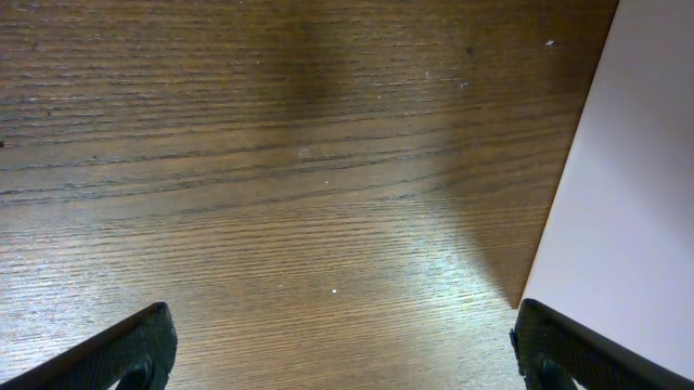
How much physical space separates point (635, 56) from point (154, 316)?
0.573 feet

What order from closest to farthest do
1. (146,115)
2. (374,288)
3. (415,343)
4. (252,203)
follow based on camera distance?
(146,115), (252,203), (374,288), (415,343)

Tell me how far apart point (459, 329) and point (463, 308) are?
0.015m

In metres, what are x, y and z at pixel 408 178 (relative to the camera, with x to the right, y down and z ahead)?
(0.024, -0.007, 0.143)

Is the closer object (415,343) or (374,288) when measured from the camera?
(374,288)

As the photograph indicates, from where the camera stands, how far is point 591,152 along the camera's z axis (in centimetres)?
14.4

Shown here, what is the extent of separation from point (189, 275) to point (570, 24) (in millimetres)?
177

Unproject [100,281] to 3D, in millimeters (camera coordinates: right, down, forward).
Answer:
(-95, 33, 134)

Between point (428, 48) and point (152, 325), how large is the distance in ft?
0.391

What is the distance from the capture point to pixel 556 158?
0.155m

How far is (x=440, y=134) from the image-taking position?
13.8cm

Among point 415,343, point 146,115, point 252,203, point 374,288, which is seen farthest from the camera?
point 415,343

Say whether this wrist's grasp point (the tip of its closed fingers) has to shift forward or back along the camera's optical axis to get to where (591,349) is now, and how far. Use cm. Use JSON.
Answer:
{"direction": "back", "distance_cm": 2.8}

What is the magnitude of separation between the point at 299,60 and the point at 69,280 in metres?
0.118

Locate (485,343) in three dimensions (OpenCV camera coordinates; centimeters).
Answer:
(7.7, 8.4, 19.8)

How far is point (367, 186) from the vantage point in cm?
14.1

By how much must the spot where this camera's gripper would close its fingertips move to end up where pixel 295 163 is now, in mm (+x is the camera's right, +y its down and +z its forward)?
(-19, -46, 36)

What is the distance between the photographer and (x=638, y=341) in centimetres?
12.7

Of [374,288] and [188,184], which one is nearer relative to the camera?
[188,184]

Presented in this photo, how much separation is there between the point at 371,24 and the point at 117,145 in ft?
0.306

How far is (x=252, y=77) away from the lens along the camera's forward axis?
0.379 ft

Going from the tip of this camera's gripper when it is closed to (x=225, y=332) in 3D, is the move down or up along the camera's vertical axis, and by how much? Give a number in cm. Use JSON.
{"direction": "down", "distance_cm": 2.7}

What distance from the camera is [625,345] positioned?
132 mm

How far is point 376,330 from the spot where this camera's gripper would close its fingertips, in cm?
8.9

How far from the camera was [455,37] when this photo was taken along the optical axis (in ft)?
0.407

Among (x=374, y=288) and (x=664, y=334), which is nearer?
(x=664, y=334)

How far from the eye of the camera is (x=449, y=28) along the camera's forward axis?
0.401ft
